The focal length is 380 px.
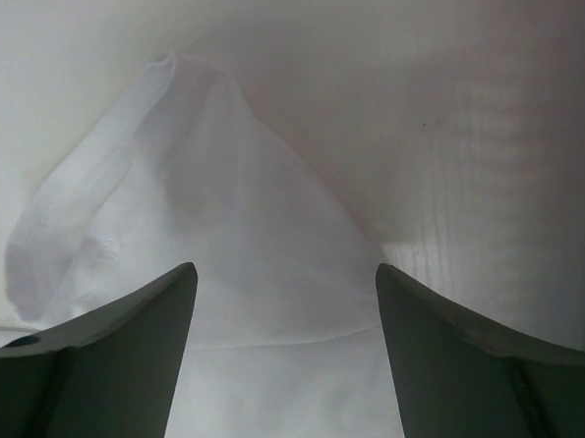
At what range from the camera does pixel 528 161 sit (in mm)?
144

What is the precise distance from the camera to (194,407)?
226mm

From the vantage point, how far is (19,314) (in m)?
0.219

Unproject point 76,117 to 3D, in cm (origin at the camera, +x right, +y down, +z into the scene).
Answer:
(-9.5, -4.5, 16.7)

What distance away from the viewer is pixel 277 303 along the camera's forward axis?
7.43 inches

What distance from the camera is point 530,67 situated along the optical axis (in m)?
0.133

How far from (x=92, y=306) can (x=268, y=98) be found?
15.0 centimetres

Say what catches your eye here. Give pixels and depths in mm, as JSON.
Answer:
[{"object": "bunched sleeve", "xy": [198, 167], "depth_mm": 166}]

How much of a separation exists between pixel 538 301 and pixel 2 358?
0.187 metres

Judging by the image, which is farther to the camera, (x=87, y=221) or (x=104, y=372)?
(x=87, y=221)

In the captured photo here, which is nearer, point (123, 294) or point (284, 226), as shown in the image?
point (284, 226)

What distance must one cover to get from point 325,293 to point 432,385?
9.1 centimetres

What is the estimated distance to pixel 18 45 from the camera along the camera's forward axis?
0.160m

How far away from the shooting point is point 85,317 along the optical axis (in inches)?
3.50

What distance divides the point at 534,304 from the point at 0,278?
0.274m

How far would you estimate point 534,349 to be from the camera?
73 mm

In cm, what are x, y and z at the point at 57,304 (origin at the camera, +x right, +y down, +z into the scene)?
(-13.2, 4.8, 21.1)

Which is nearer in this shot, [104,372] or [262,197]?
[104,372]
